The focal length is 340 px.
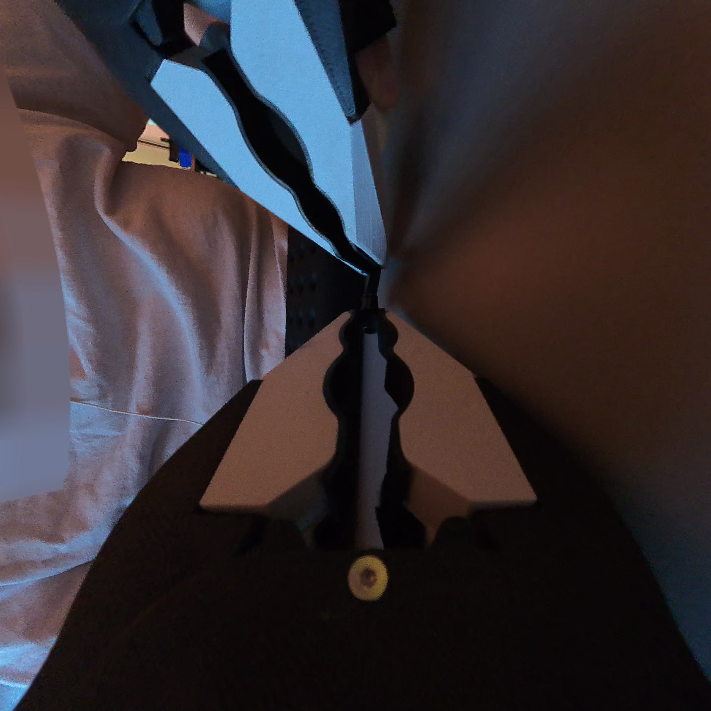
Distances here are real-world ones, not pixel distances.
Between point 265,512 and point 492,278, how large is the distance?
0.291 feet

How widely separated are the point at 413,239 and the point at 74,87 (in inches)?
12.40

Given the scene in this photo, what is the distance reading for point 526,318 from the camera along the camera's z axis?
3.66 inches

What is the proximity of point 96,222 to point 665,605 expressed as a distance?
35.1cm

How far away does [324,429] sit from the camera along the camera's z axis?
81mm

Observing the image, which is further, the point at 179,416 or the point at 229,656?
the point at 179,416

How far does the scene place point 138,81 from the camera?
0.381 ft

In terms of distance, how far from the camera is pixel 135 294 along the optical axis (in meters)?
0.27

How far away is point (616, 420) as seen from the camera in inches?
2.85

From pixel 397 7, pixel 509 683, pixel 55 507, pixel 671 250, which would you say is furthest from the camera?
pixel 55 507

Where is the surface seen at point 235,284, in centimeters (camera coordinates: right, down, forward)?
(-9.8, -5.9, 28.5)

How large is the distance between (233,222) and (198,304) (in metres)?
0.08

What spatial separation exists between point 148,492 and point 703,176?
0.395 feet

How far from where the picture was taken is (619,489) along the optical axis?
0.237ft

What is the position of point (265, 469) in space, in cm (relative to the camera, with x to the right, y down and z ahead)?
(-1.8, 2.3, 7.3)

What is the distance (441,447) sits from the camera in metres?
0.07

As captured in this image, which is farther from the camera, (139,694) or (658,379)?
(658,379)

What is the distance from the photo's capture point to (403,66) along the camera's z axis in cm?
14.7

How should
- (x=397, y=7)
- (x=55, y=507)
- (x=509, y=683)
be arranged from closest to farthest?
(x=509, y=683), (x=397, y=7), (x=55, y=507)

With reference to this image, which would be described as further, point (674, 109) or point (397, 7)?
point (397, 7)

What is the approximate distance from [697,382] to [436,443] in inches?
1.97

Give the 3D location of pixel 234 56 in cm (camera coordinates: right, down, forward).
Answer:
(-3.5, -8.8, 9.8)

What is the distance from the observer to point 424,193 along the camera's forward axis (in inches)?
5.32
